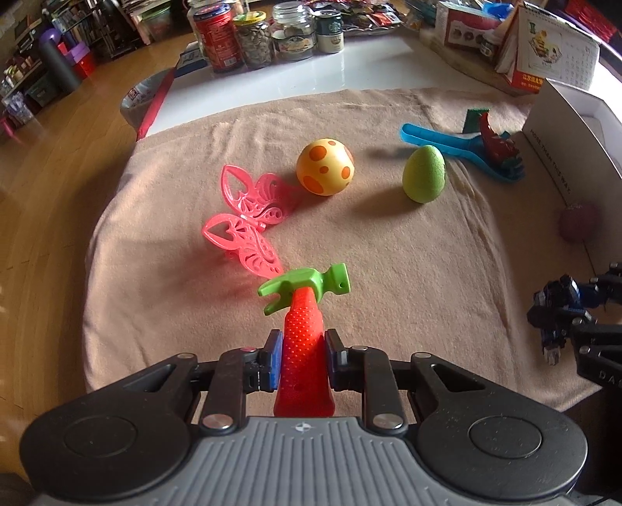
Q: From the camera, how far is pixel (235, 32)? [millimeters] Tell me briefly.
A: 399mm from the camera.
Q: Where in the image can you see the toy hammer? (Use "absent" if it's out of view.)
A: (303, 308)
Q: Can the camera see the cloth right now? (Y/N)
A: Y
